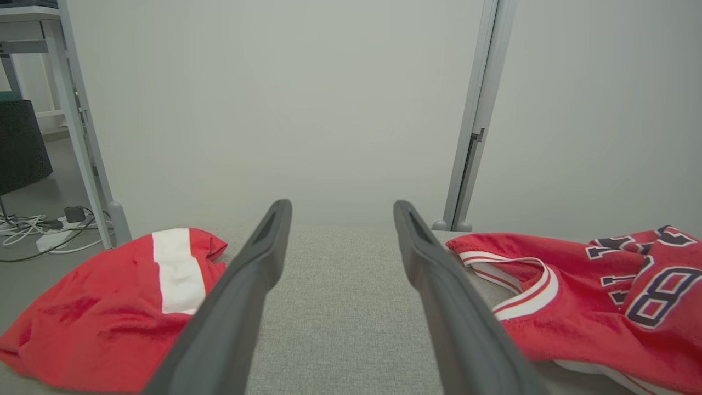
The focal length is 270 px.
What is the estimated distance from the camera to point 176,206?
78.8cm

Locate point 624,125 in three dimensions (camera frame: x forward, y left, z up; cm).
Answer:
(63.5, -68.0, 16.4)

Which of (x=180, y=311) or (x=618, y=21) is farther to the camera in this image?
(x=618, y=21)

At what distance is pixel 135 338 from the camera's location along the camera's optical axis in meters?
0.212

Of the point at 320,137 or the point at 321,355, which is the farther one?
the point at 320,137

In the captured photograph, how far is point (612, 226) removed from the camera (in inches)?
28.96

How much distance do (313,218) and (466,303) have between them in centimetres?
72.5

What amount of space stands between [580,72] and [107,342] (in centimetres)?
91.6

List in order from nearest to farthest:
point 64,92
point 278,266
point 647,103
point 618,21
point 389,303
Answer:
1. point 278,266
2. point 389,303
3. point 618,21
4. point 647,103
5. point 64,92

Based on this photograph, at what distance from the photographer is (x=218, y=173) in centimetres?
74.1

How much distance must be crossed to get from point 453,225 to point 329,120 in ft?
1.488

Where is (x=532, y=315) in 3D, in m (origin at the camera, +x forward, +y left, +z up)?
(0.234, -0.162, -0.110)

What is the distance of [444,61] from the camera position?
60.8 cm

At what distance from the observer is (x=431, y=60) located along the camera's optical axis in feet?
1.995

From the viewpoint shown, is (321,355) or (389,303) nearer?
(321,355)

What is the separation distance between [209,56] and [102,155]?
0.444 m

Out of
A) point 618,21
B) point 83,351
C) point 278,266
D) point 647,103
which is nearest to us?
point 278,266

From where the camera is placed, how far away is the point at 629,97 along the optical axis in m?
0.610

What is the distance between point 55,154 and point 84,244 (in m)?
1.444

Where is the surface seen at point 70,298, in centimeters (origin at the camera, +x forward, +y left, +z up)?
(22.7, 24.8, -9.5)

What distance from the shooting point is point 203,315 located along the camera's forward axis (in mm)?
61

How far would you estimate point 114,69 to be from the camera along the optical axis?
64.7cm

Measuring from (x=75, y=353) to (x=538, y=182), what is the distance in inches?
34.96
